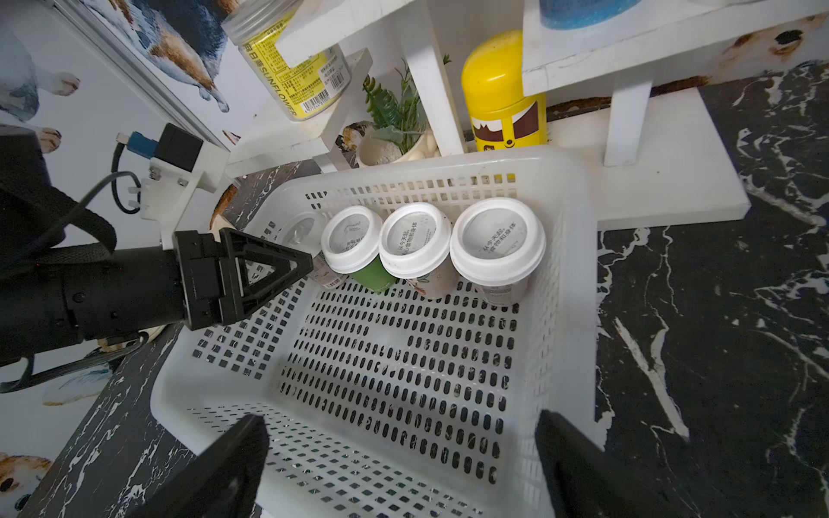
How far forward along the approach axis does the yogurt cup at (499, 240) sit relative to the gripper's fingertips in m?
0.156
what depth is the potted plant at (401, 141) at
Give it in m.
0.329
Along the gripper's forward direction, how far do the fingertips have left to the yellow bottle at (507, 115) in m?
0.237
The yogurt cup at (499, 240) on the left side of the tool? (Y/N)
N
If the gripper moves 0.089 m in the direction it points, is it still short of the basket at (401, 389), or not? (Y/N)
Y
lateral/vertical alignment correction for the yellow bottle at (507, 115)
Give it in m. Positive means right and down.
0.096, -0.081
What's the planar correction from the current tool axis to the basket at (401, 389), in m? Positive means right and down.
-0.002, 0.136
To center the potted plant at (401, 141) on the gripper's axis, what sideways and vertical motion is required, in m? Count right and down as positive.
-0.003, -0.055
